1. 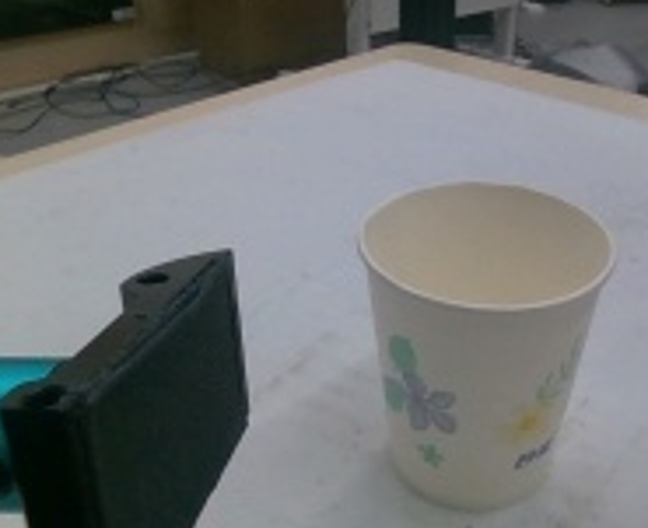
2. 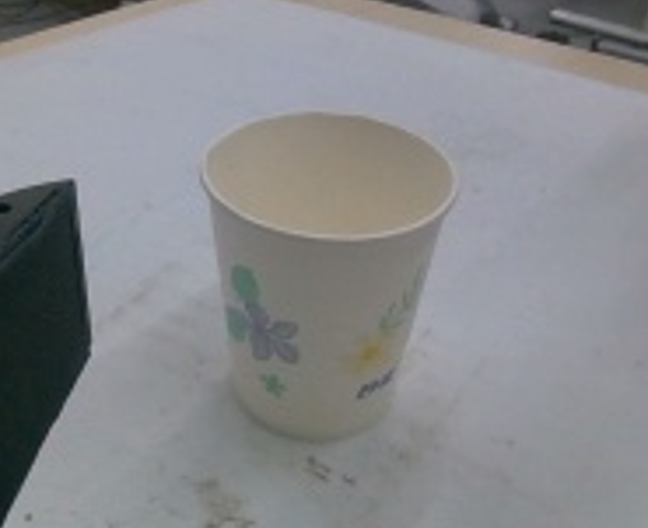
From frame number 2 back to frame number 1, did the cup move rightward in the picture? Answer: yes
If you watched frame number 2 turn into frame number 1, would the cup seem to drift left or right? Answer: right
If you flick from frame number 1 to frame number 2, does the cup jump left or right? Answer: left
